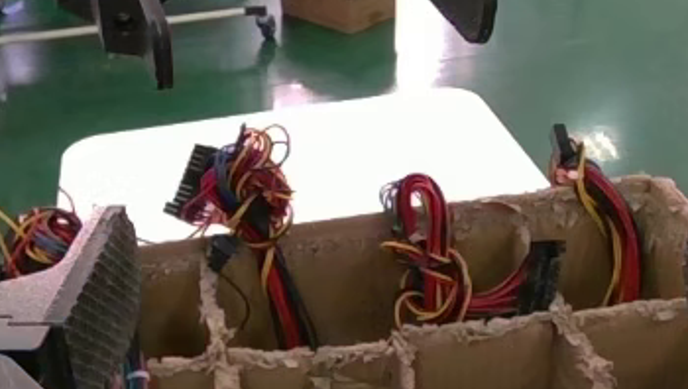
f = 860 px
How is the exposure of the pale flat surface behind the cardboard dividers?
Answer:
It is overexposed, appearing as a glaring white area with almost no detail.
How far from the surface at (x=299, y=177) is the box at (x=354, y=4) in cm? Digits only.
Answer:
245.2
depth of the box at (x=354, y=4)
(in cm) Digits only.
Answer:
339.3
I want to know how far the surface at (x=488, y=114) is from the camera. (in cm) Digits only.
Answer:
114.5
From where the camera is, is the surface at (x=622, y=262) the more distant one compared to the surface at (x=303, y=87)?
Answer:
no
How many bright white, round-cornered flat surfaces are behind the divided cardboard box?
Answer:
One
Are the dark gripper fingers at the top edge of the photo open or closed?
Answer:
They are open, with a wide gap between them.
